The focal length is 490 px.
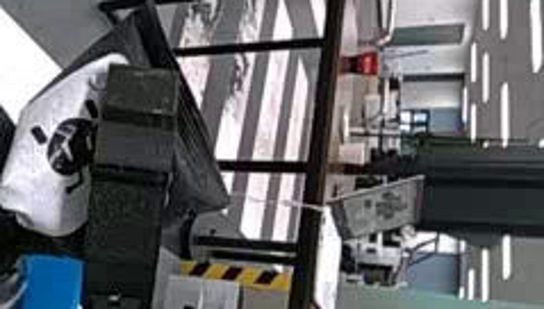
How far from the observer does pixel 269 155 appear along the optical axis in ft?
14.35

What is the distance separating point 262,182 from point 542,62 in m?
4.01

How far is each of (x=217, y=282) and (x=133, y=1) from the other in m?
1.40

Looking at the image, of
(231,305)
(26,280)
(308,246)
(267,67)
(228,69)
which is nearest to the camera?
(26,280)

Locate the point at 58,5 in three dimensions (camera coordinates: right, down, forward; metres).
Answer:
(-0.757, -0.532, 1.679)

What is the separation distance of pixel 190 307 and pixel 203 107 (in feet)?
3.91

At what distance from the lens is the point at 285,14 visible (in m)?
4.82

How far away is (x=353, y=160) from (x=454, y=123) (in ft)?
28.64

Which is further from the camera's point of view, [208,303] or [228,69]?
[228,69]

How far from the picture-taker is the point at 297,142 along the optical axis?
209.88 inches

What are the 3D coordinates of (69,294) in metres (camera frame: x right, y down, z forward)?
(-0.226, 0.157, 0.514)

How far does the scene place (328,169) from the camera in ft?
4.59

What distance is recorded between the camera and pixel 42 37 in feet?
5.25

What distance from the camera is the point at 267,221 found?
4315mm

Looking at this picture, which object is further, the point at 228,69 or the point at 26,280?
the point at 228,69

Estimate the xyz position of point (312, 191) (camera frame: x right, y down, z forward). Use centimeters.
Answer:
(10.3, 10.2, 135.3)

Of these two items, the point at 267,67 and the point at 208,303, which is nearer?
the point at 208,303

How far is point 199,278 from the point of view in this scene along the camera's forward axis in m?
2.49

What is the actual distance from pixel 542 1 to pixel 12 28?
7197 millimetres

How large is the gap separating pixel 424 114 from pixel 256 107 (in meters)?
6.64

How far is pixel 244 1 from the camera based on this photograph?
3.66m

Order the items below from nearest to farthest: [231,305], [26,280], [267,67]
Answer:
[26,280], [231,305], [267,67]

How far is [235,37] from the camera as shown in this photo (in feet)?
11.45
